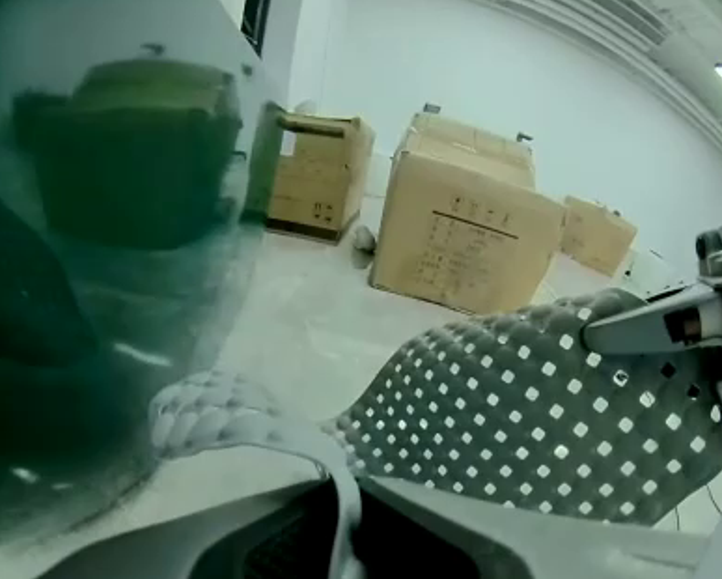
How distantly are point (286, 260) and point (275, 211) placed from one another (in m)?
0.339

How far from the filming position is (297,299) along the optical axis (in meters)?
0.818

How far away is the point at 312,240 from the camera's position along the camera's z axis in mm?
1294

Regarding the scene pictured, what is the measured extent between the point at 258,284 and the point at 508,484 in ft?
2.681

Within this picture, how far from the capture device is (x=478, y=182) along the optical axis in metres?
0.777

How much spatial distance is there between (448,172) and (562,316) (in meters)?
0.668

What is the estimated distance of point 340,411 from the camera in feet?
1.624

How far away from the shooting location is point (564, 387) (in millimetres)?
186

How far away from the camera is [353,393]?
54.4 centimetres

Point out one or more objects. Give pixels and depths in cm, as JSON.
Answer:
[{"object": "mat", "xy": [547, 409], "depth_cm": 18.8}]

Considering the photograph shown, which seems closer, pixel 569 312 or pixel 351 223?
pixel 569 312

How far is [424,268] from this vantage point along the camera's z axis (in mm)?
916

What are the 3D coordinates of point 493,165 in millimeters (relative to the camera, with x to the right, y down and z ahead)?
(519, -500, 1055)

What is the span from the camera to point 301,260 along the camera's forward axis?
3.528 feet

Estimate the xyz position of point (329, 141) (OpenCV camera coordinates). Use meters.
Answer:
(-0.118, -0.591, 1.079)

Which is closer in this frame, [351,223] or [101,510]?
[101,510]

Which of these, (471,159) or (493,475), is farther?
(471,159)

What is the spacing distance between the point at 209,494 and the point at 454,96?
354.8cm
